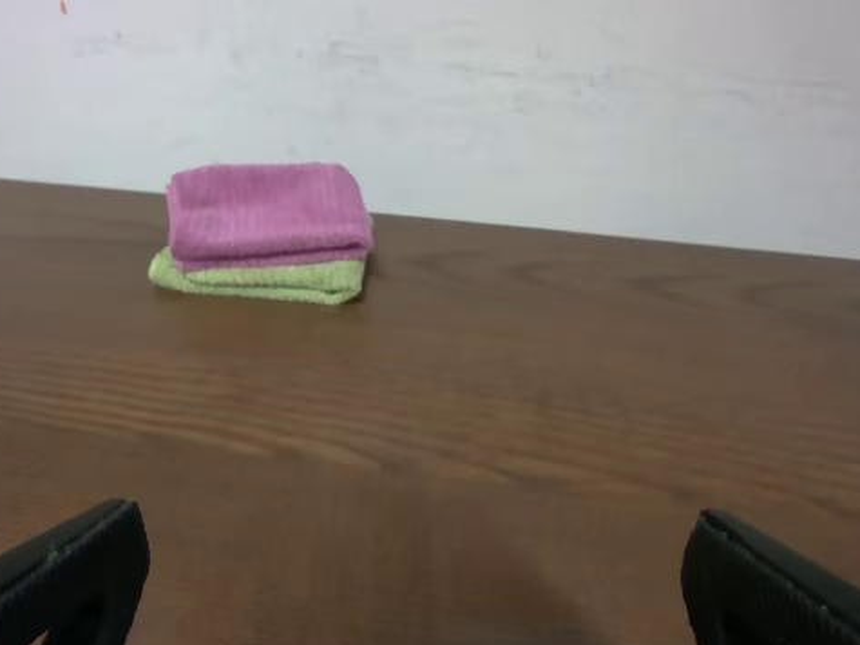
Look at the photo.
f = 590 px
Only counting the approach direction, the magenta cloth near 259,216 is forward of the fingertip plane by 0.385 m.
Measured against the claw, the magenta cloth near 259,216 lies left.
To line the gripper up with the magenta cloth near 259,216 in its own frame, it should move 0.120 m left and 0.054 m down.
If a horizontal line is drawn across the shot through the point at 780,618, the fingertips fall above it.
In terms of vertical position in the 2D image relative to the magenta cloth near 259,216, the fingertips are further down.
